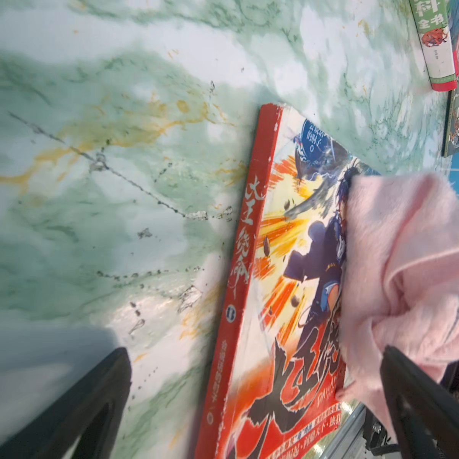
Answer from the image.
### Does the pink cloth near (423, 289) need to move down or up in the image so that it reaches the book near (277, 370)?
down

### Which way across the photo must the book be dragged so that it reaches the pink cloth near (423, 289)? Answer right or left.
right

